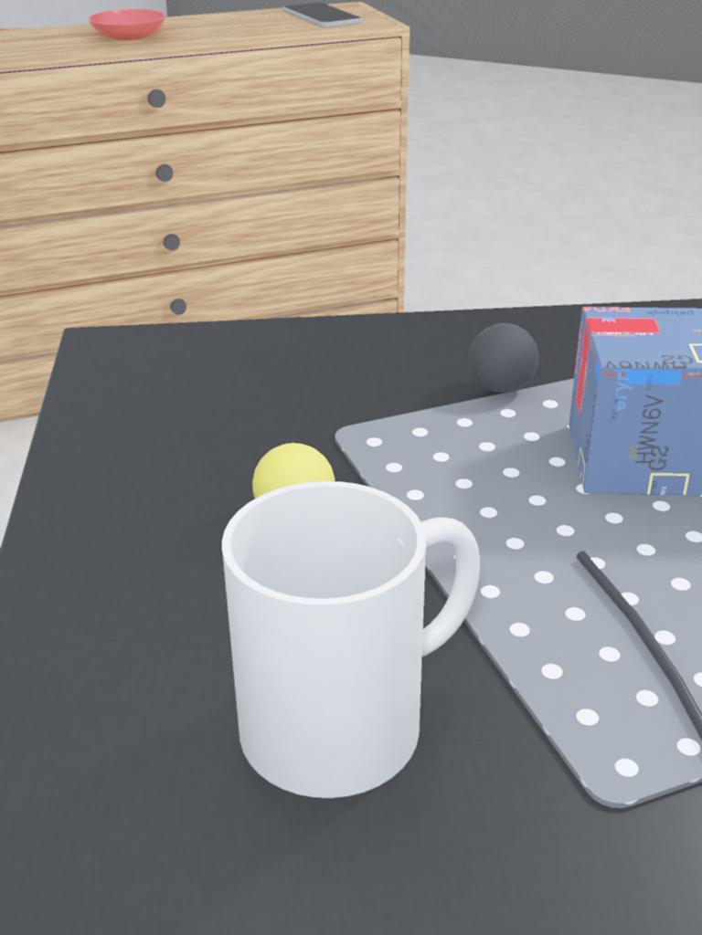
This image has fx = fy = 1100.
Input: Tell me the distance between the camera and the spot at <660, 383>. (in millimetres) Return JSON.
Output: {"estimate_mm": 559}
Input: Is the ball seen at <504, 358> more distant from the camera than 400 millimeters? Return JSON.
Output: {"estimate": true}
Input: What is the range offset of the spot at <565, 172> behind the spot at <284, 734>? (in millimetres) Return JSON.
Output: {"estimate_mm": 2520}
